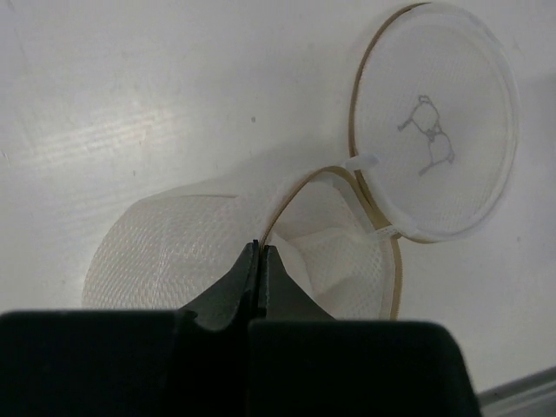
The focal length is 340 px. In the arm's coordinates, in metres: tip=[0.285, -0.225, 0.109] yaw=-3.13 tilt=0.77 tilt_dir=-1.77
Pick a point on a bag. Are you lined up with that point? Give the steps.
Bag: pixel (165, 252)
Going straight down, the gripper lands at: (243, 218)
Offset right in the picture: about -0.054 m
Offset up in the picture: about -0.023 m
Picture right, in the arm's axes = (cos(yaw), sin(yaw)) = (cos(-3.13), sin(-3.13)) = (-1.000, -0.012)
Picture up, in the arm's axes = (-sin(yaw), cos(yaw)) = (0.012, -1.000)
Move = offset right * picture right + offset up * picture up = -0.054 * (-1.000, -0.012) + (-0.023) * (0.012, -1.000) = (0.054, 0.024) m
New position = tip + move = (0.285, -0.225) + (0.054, 0.024) = (0.339, -0.201) m
Distance to move = sqrt(0.054^2 + 0.024^2) = 0.059 m
Lined up (within 0.02 m)? 0.059 >= 0.02, so no
